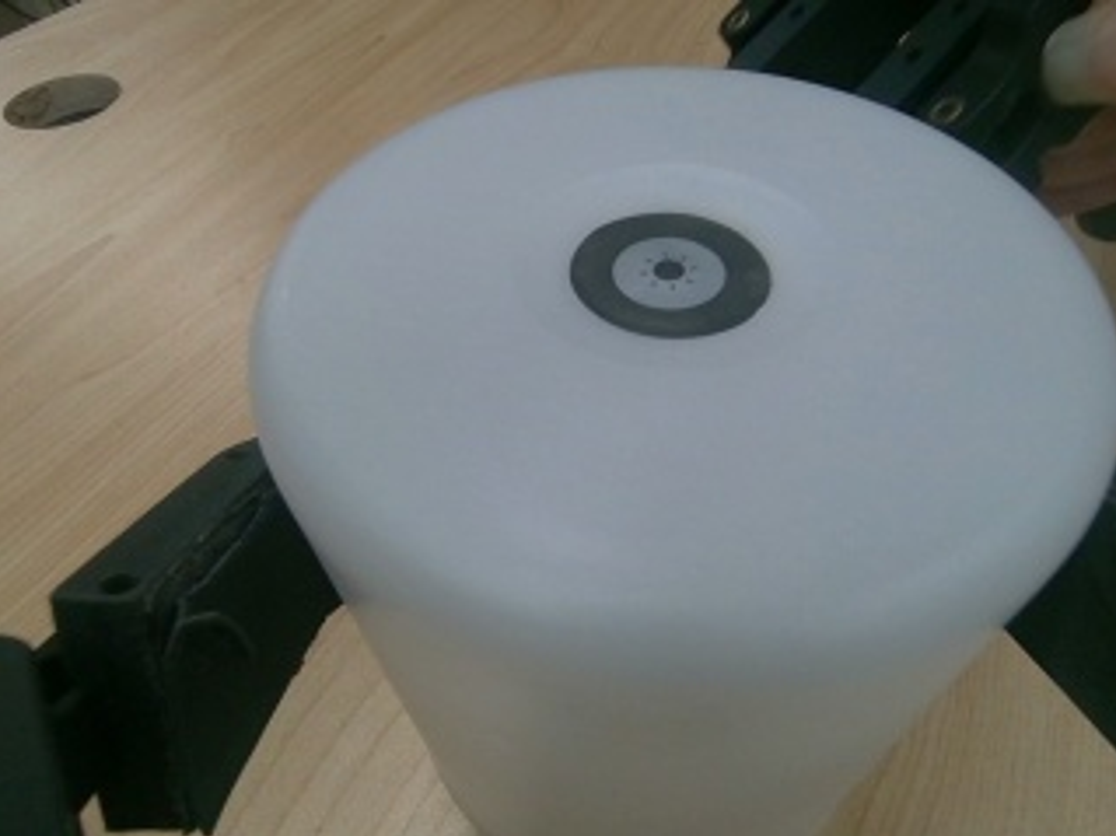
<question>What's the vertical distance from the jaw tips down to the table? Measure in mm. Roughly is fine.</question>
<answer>75</answer>
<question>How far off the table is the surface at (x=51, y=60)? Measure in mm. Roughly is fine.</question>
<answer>0</answer>
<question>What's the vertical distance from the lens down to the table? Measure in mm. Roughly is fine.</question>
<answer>168</answer>
